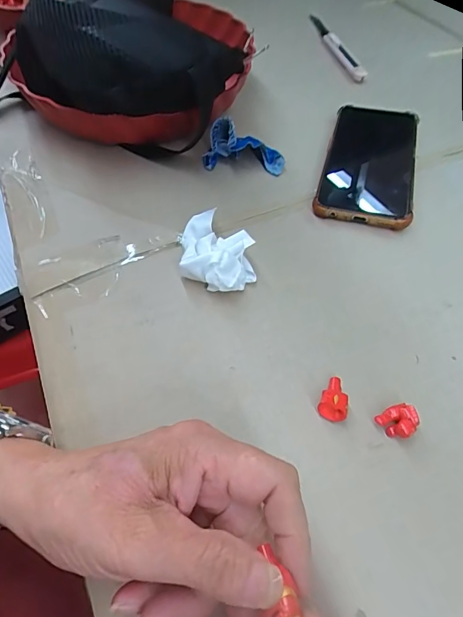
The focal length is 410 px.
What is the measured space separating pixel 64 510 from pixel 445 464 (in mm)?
199

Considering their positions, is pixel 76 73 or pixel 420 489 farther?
pixel 76 73

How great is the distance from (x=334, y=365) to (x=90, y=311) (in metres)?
0.17

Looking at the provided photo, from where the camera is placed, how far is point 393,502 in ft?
0.73

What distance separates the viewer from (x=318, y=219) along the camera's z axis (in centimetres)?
33.8

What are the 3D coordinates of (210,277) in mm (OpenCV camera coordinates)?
(-14, -21, 278)

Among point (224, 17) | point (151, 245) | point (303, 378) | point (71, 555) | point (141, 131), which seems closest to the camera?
point (71, 555)

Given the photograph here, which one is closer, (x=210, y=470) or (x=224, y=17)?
(x=210, y=470)

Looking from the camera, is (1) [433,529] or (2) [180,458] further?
(1) [433,529]

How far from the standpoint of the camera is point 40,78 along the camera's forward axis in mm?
346

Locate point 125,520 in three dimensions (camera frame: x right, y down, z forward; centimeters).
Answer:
(-4.0, 8.0, 15.5)

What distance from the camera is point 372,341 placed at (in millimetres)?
273

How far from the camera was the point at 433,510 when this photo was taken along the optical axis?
0.720 feet

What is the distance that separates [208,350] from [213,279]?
0.156 ft

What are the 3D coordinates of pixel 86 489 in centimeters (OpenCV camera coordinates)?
(-5.8, 7.2, 16.3)

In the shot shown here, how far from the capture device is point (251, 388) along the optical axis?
258 mm

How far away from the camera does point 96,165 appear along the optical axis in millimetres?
382

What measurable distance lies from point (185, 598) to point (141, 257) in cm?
22.0

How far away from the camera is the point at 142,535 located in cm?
15.2

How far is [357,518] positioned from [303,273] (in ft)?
0.53

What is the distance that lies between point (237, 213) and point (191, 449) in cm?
22.2

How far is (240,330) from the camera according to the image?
0.28 meters

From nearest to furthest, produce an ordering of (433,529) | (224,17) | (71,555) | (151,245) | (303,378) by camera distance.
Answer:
(71,555), (433,529), (303,378), (151,245), (224,17)
